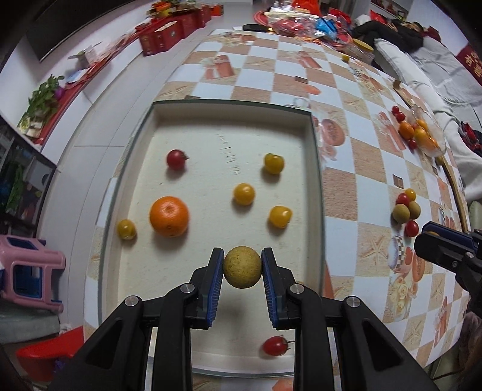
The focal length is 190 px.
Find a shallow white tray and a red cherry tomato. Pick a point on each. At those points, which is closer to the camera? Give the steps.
Shallow white tray: at (226, 139), depth ≈ 21.7 cm
Red cherry tomato: at (176, 158), depth ≈ 18.5 cm
Comparison: 18.5 < 21.7
Closer to the camera: red cherry tomato
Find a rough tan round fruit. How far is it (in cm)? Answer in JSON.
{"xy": [241, 266], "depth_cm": 10.6}
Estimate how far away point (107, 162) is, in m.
0.847
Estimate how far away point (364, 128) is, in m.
0.244
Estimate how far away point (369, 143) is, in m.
0.234
